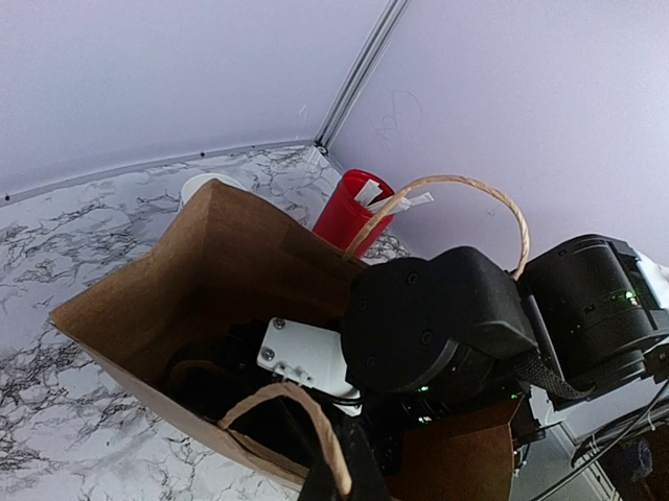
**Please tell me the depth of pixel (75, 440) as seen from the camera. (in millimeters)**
292

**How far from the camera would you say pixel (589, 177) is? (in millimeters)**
515

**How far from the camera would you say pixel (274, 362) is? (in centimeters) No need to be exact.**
20

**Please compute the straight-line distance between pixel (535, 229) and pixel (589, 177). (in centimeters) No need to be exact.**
15

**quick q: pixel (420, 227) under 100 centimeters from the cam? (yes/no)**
yes

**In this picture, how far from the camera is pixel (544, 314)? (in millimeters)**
166

